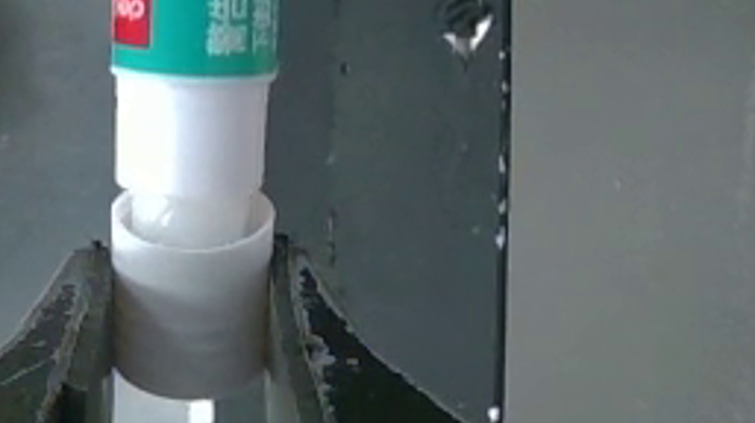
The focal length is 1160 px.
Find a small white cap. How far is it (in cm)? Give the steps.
Pixel: (192, 306)
Opposite edges: (116, 296), (265, 296)
Apparent span = 265 − 116 = 149 px
Real span ≈ 1.8 cm
Distance from the camera = focal length × real span / apparent span = 1160 × 1.8 / 149 = 14.0 cm
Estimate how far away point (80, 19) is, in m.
0.481
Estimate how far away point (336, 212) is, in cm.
39.0
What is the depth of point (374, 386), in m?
0.106
